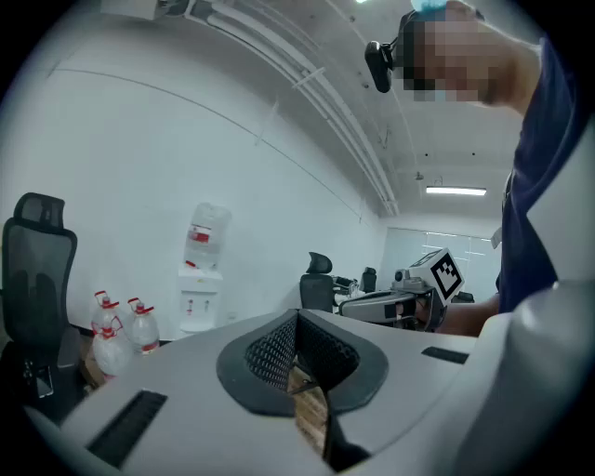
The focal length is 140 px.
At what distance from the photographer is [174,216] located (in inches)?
33.25

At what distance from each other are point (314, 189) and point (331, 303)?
1375 millimetres

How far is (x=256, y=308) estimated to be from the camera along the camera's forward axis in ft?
4.512

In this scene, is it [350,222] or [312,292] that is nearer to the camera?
[312,292]

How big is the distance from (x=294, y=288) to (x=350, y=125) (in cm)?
213.3

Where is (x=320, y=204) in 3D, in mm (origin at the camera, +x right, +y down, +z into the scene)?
(326, -468, 1859)

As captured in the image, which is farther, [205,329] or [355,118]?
[355,118]

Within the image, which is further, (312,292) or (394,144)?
(394,144)

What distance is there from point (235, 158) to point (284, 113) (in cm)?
90.9

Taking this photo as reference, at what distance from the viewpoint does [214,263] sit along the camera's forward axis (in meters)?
0.917

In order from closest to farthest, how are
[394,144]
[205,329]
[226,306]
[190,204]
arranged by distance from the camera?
[205,329]
[190,204]
[226,306]
[394,144]

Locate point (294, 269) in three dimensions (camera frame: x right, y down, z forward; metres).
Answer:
(-0.024, 0.359, 1.656)

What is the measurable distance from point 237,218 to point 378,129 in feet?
8.291

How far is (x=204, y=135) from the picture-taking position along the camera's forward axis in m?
0.876

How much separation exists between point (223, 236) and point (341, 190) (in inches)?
76.43

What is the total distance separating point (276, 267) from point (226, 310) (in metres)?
0.672

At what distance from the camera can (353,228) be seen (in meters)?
2.500

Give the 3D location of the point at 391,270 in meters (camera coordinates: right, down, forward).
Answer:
(2.331, 0.752, 2.996)

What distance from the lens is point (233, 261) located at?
1194mm

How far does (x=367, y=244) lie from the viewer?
2.973m

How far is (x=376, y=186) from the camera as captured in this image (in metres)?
2.340

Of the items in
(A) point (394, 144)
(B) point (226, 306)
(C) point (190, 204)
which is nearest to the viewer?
(C) point (190, 204)

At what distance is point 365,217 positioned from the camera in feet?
9.276
